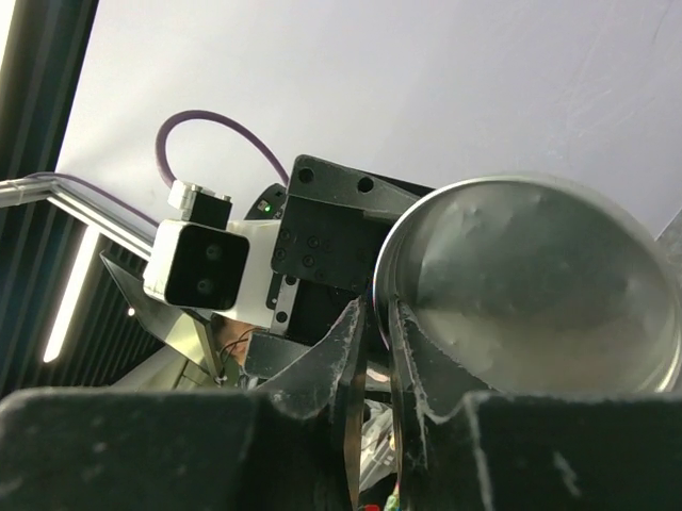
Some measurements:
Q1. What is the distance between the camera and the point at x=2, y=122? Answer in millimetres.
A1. About 2289 mm from the camera.

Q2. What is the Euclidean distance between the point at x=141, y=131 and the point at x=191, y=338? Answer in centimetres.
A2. Around 37.3 cm.

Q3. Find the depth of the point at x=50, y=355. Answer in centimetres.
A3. Its depth is about 360.0 cm.

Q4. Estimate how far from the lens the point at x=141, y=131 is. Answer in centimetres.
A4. 83.2 cm from the camera.

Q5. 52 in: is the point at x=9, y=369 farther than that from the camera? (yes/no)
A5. yes

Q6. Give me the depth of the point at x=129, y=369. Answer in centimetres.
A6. Its depth is about 476.4 cm.

